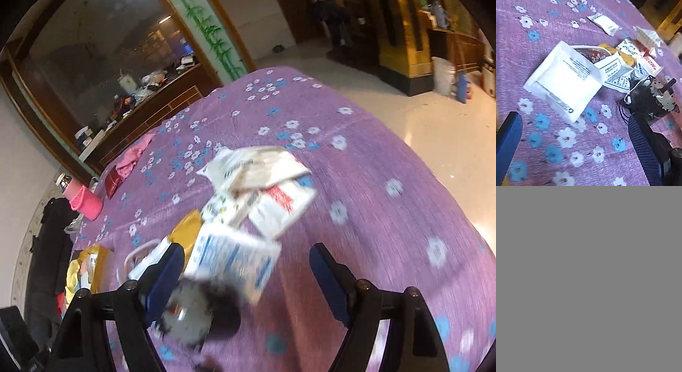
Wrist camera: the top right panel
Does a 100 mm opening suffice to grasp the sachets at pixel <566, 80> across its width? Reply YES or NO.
YES
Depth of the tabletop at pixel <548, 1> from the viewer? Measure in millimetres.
404 mm
